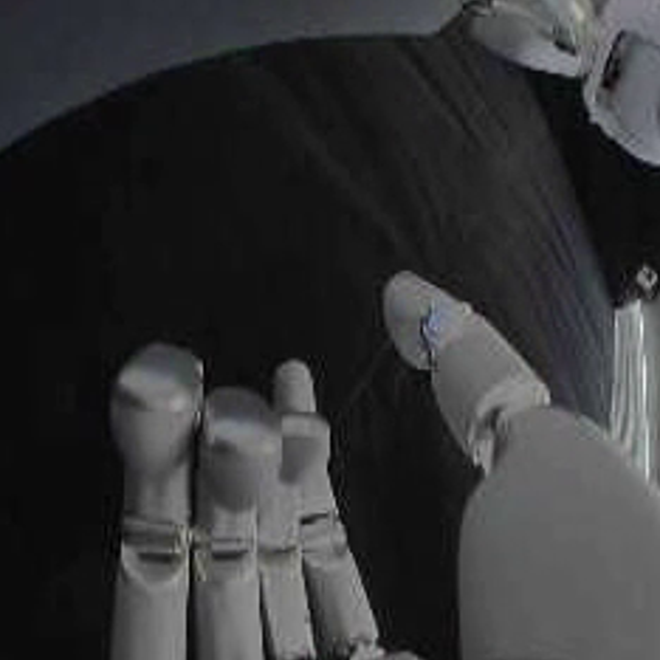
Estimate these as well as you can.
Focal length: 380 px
Of the spot at pixel <540, 277> and the spot at pixel <463, 136>, the one nearer the lens is the spot at pixel <463, 136>.
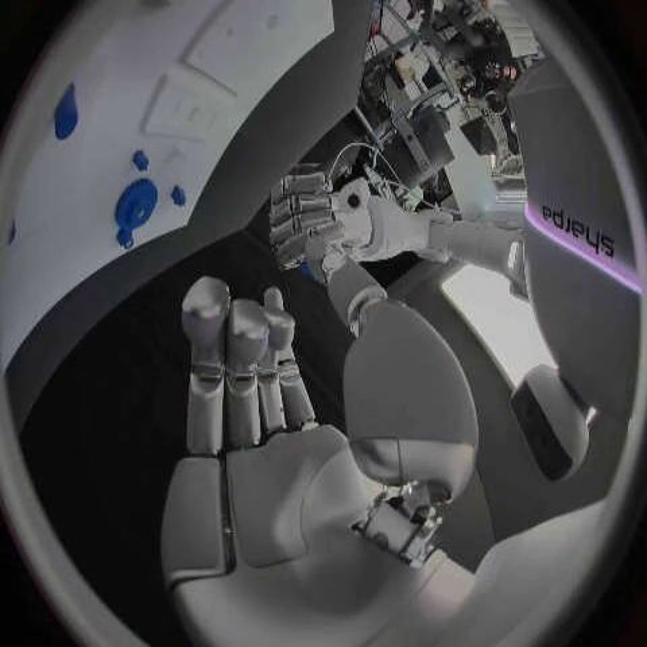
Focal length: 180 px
Of the spot at pixel <178, 235> and the spot at pixel <461, 325>, the one nearer the lens is the spot at pixel <178, 235>.
